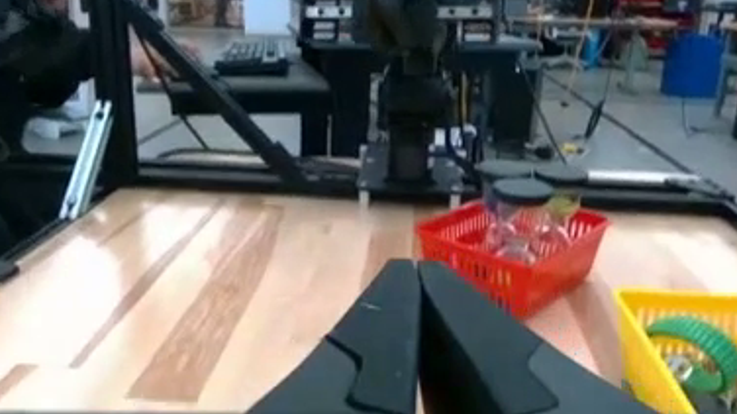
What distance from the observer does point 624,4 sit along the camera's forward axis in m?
4.99

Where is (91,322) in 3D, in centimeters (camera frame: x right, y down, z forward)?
(-21.2, 8.8, 48.5)

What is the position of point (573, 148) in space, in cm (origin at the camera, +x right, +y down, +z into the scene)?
(132.5, -38.4, 414.8)

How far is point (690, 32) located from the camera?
5.09 metres

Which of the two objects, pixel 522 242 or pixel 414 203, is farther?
pixel 414 203

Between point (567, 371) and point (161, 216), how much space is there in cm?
68.3

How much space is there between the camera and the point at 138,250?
24.20 inches

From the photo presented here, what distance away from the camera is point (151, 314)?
0.50m

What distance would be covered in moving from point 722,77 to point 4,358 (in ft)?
18.14

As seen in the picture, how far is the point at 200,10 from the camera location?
15.127ft

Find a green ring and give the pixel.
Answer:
[690, 350]

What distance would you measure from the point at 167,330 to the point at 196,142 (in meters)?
0.53

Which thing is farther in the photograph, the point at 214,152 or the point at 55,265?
the point at 214,152

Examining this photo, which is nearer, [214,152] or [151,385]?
[151,385]

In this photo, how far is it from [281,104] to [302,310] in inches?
28.90

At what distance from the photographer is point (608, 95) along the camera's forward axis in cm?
553.2

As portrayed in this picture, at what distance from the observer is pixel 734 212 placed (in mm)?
728

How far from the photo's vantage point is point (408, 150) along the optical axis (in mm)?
751
